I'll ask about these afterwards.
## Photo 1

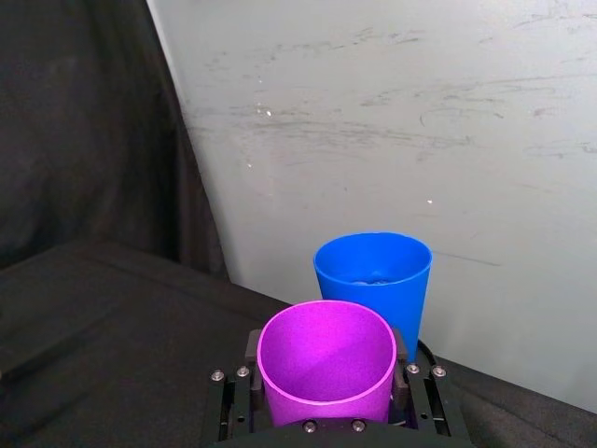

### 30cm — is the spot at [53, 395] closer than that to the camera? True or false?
False

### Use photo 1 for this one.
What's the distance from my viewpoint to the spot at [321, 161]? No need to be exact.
69cm

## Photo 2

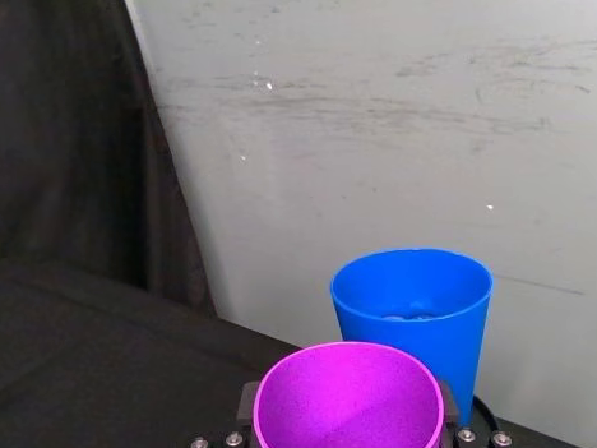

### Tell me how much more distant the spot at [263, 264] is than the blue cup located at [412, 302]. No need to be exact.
67cm

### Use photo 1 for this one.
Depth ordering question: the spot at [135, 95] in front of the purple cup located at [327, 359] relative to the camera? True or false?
False

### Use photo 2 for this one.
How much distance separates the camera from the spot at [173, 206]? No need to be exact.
90cm

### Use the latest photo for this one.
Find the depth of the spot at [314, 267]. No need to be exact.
82cm

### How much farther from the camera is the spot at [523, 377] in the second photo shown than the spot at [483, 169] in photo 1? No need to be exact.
13cm

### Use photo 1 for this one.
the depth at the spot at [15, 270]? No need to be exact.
65cm

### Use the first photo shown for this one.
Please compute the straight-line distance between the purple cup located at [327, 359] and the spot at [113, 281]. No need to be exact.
51cm

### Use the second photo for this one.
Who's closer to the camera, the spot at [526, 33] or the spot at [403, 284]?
The spot at [403, 284]

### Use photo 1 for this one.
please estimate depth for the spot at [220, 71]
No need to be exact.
75cm

